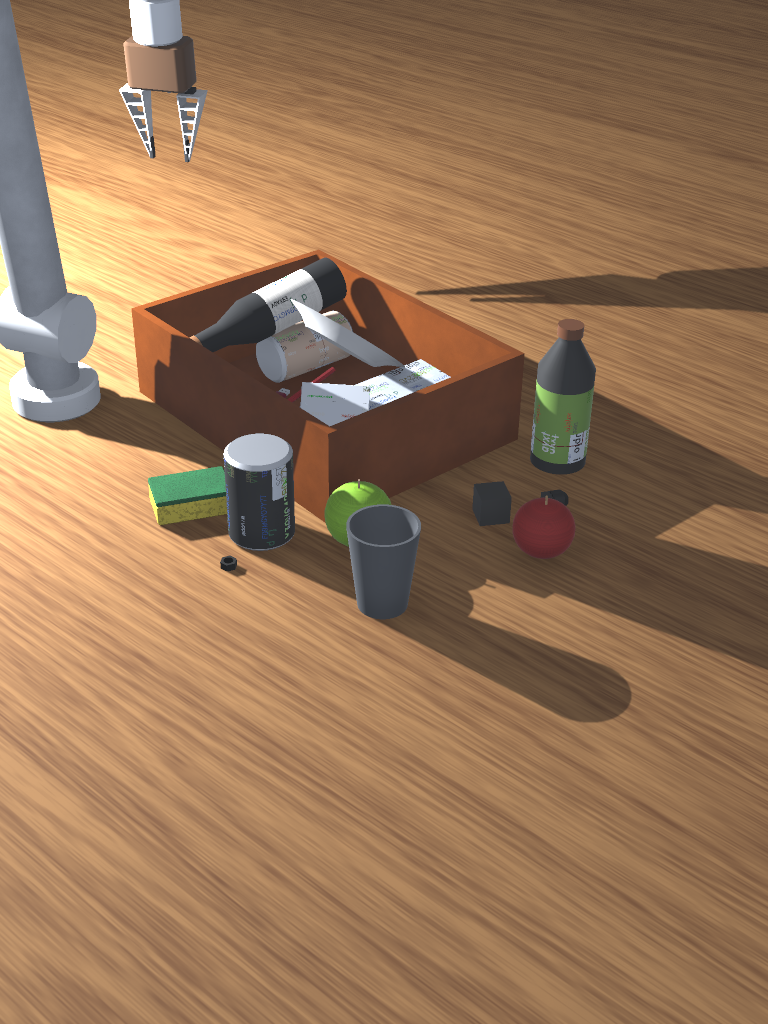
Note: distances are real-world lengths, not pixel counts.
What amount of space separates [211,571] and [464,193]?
117.5 centimetres

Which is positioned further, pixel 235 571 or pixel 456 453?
pixel 456 453

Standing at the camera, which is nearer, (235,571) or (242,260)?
(235,571)

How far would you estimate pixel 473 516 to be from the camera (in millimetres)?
1542

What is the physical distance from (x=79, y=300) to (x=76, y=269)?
461 millimetres

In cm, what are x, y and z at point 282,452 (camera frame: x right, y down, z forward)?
(-10.8, -6.3, 144.1)

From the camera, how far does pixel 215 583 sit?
4.692 ft

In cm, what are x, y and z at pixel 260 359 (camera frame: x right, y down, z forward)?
(-16.4, -20.2, 179.3)

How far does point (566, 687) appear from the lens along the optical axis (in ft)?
4.26

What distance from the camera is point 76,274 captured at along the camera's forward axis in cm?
207.9

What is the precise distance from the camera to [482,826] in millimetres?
1151

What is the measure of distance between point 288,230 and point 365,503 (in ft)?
3.03

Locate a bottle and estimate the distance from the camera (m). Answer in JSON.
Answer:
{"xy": [276, 306], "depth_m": 1.725}

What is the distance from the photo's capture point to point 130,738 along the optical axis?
1.23 metres

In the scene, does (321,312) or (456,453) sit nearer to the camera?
(456,453)

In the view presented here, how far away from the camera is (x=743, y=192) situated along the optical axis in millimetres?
2409

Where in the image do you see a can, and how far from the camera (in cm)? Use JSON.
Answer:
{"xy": [298, 350], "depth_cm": 176.5}

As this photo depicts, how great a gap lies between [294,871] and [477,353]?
0.77 m

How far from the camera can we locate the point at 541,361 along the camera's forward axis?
157.4cm
